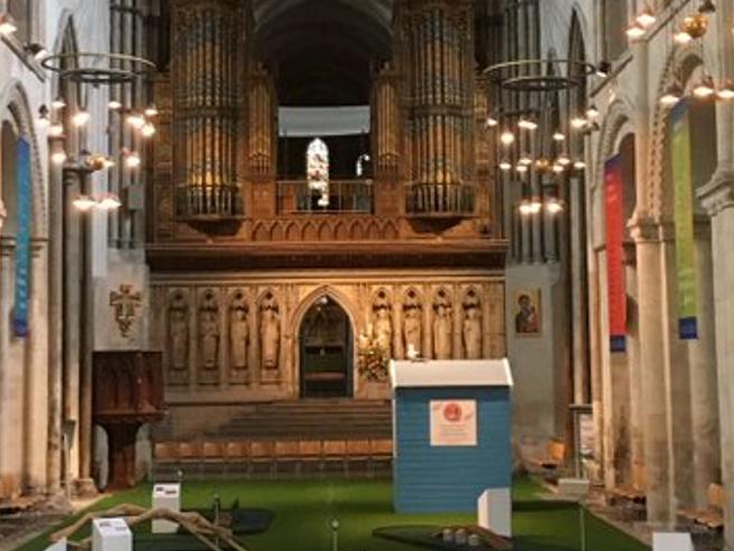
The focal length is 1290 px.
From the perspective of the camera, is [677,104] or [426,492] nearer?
[677,104]

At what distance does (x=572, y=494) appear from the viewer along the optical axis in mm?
23027

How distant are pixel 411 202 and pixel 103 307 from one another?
25.9ft

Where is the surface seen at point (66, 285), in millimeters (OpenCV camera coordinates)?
(-5556, 190, 23890)

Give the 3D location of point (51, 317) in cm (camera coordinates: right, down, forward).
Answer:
(-561, 74, 2292)

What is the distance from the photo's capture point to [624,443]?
21.4m

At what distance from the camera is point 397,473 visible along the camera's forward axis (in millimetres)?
20304

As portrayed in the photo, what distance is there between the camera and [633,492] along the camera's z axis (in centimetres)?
1946

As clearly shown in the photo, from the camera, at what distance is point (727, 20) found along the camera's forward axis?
571 inches

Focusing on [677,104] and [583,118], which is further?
[583,118]

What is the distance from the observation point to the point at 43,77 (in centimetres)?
2178

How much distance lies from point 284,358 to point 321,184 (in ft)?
14.3

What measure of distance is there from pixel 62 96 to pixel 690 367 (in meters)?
13.3

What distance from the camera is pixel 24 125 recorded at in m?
20.5

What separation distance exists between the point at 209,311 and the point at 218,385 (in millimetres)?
1813

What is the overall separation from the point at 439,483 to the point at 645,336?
4251mm

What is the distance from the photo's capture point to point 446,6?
104 ft

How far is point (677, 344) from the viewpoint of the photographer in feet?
58.6

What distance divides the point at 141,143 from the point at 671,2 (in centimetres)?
1690

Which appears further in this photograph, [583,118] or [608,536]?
[583,118]

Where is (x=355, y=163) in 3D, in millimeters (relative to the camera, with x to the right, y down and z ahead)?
(-431, -4075, 47237)

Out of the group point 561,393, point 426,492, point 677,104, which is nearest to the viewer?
point 677,104

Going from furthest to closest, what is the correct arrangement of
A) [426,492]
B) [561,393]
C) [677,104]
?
[561,393], [426,492], [677,104]
